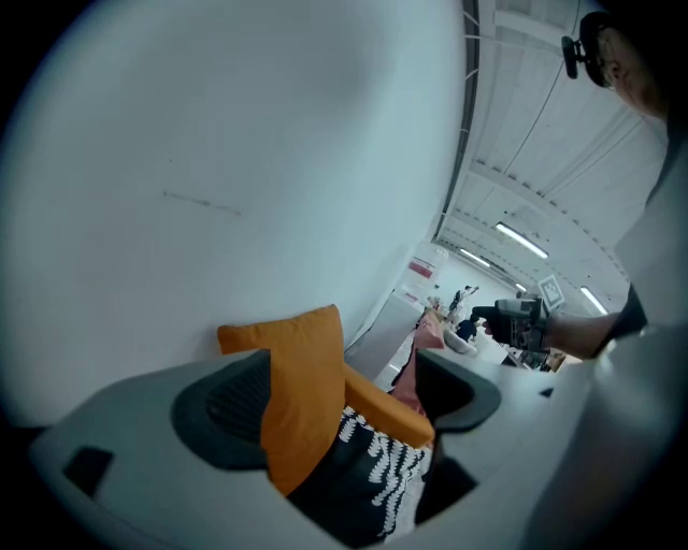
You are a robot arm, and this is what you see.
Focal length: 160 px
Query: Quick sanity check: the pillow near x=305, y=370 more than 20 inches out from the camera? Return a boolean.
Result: False
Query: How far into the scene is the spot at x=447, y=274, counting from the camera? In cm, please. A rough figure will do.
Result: 528 centimeters
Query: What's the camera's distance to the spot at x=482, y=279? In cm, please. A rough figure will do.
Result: 472 centimeters
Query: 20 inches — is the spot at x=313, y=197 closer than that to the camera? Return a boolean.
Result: True
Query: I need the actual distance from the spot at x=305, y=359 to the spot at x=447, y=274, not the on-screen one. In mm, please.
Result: 6260 millimeters
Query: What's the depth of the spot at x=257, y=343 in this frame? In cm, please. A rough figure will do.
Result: 24 centimeters
